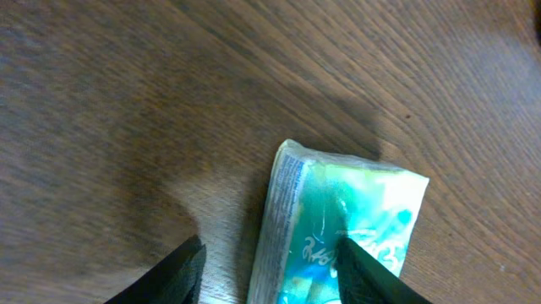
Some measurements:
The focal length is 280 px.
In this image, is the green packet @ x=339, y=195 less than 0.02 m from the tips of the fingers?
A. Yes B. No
B
